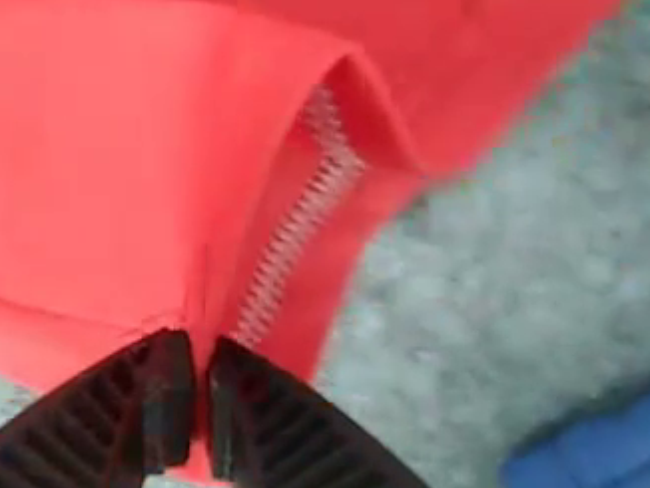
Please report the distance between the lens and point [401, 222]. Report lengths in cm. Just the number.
19.3

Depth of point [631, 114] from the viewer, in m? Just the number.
0.185

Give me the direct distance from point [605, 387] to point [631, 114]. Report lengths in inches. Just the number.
2.6

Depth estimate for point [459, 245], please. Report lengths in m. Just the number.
0.197

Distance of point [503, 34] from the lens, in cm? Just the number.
16.3

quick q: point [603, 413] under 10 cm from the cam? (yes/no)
no

